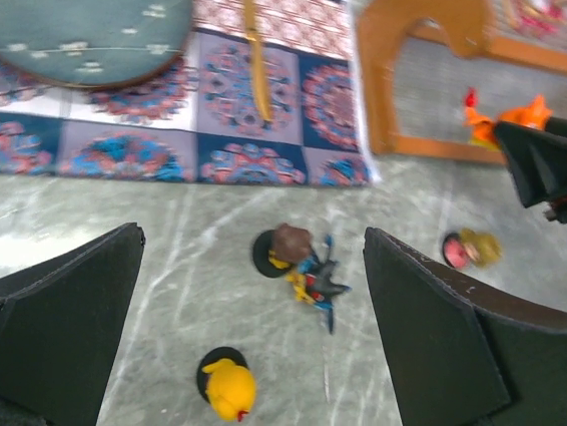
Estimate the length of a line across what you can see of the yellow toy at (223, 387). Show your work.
Physical size ~ 3.7 cm
Endpoints: (207, 401), (247, 368)
Apparent size = sqrt((247 - 207)**2 + (401 - 368)**2) = 52 px
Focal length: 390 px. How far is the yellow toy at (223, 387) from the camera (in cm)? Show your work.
Distance = focal length * physical size / apparent size = 390 * 3.7 / 52 = 27.8 cm
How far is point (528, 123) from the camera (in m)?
0.34
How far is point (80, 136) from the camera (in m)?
0.35
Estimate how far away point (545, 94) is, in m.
0.61
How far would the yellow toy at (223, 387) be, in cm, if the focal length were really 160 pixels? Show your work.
Distance = focal length * physical size / apparent size = 160 * 3.7 / 52 = 11.4 cm
